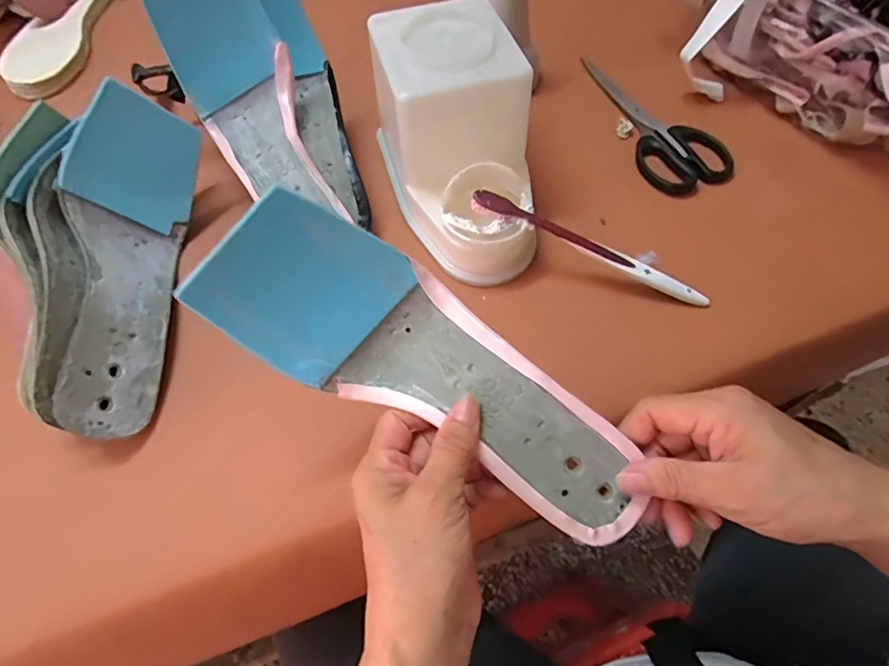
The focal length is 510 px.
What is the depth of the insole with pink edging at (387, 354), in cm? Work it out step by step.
Edge pixels: (205, 257), (647, 505)
Physical span across the line of sight ≈ 26.6 cm
Apparent span = √((647 − 205)² + (505 − 257)²) = 507 px
Depth = focal length × physical span / apparent span = 510 × 26.6 / 507 = 26.8 cm
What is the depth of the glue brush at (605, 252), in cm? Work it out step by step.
Edge pixels: (473, 195), (710, 303)
Physical span across the line of sight ≈ 19.2 cm
Apparent span = √((710 − 473)² + (303 − 195)²) = 260 px
Depth = focal length × physical span / apparent span = 510 × 19.2 / 260 = 37.7 cm
